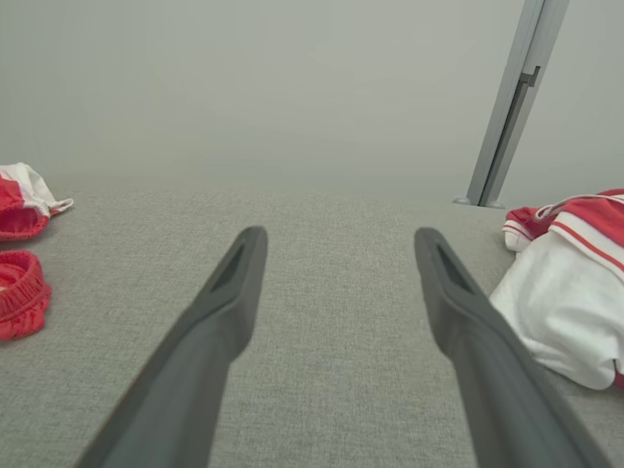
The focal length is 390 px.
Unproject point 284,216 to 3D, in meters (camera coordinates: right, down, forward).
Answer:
(-0.027, -0.017, 0.385)

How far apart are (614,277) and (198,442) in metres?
0.26

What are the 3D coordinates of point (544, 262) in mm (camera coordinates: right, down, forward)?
(167, 21, 265)

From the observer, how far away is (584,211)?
26.0 cm

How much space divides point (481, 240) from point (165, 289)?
0.28 meters

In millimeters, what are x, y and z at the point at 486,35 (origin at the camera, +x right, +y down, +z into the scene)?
(283, -325, 588)

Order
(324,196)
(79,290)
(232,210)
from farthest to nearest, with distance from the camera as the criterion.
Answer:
(324,196) → (232,210) → (79,290)

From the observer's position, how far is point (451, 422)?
8.12 inches

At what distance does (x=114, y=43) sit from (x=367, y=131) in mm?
462

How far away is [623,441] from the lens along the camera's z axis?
0.20 m

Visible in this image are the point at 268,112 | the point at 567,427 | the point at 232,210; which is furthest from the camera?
the point at 268,112

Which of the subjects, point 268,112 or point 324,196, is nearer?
point 324,196

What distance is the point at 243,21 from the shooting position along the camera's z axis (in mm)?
628

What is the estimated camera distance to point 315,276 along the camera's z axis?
0.995ft

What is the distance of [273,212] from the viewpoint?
1.291 feet

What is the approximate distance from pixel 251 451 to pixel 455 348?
0.16 meters

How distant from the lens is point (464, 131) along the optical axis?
67.5 centimetres

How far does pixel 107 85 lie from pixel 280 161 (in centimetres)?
33.6

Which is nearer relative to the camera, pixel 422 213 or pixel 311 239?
pixel 311 239

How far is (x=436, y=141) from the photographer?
691 mm

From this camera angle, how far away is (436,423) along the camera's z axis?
20.6 centimetres

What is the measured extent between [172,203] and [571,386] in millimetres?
367

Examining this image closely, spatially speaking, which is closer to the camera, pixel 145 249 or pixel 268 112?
pixel 145 249
